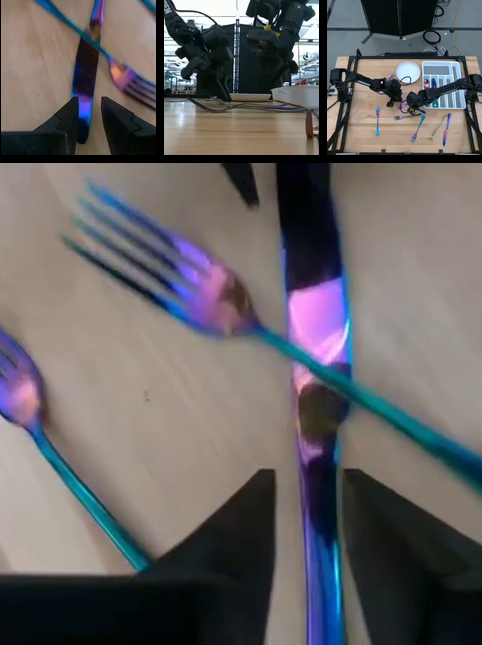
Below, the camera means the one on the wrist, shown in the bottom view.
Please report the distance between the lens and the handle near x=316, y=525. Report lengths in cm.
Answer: 14.0
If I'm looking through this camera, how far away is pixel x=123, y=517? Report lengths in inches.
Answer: 6.3
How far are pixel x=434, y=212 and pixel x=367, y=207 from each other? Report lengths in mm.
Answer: 21
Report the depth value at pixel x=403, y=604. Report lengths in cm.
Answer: 6.6
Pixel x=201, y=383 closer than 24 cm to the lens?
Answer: Yes.
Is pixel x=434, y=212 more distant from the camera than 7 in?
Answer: No.
